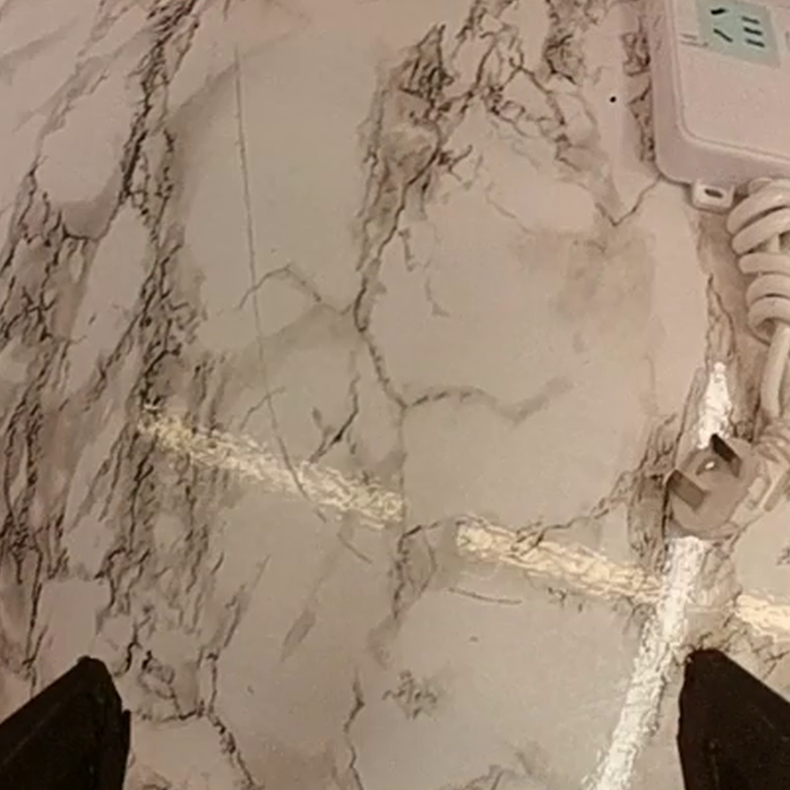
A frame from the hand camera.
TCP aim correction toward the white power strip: Right 12.7 centimetres and up 8.7 centimetres
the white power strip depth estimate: 20.4 centimetres
